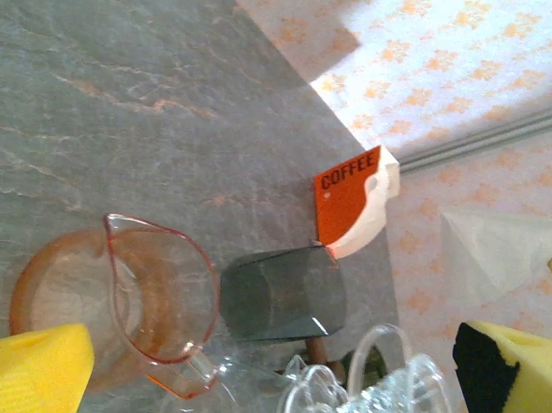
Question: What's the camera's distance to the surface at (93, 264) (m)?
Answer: 0.259

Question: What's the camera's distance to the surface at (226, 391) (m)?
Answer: 0.333

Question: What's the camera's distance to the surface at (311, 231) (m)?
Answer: 0.554

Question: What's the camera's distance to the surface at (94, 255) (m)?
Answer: 0.262

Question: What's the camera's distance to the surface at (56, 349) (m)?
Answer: 0.080

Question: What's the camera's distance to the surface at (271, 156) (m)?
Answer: 0.514

